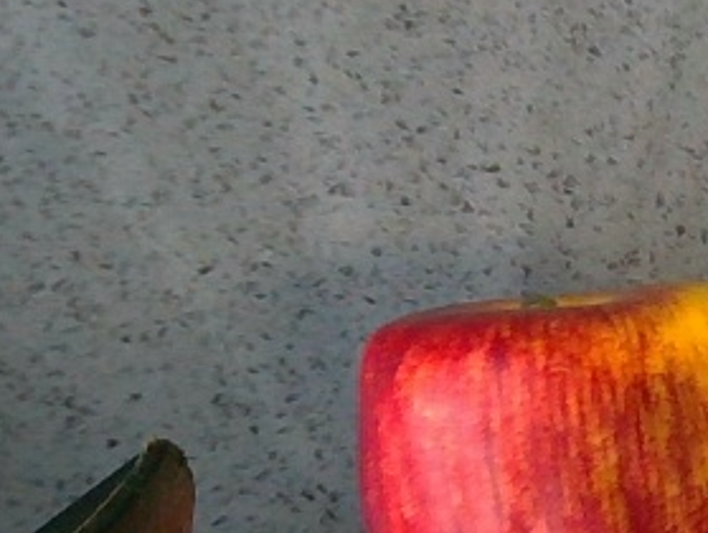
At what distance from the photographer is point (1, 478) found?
216 millimetres

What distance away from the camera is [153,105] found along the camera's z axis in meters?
0.249

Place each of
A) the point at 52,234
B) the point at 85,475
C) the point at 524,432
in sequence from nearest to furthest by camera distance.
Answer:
the point at 524,432 < the point at 85,475 < the point at 52,234

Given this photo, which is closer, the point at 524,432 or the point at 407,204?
the point at 524,432

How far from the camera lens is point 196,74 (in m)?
0.252

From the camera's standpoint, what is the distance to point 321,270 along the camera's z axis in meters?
0.228

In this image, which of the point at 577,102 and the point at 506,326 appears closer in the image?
the point at 506,326

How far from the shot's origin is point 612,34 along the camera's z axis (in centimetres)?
24.5

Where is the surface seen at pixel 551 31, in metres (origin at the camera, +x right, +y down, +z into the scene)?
(0.049, -0.058, 0.247)

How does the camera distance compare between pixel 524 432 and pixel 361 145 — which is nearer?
pixel 524 432

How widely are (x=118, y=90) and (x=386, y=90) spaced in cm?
6.4

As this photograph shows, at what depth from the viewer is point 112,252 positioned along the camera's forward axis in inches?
9.23

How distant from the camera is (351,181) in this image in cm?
23.6

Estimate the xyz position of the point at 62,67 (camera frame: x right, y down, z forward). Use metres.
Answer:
(-0.070, -0.048, 0.257)

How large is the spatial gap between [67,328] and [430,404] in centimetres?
10.9

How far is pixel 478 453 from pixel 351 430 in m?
0.074

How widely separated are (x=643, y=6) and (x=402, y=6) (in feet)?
0.199

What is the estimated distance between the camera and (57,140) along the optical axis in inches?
9.76

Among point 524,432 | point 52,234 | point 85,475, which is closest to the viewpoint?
point 524,432

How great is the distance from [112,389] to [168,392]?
12mm

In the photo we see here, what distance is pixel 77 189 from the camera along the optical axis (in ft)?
0.795

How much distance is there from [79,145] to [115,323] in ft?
0.153

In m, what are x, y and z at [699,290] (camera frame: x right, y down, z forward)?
(0.054, 0.004, 0.154)
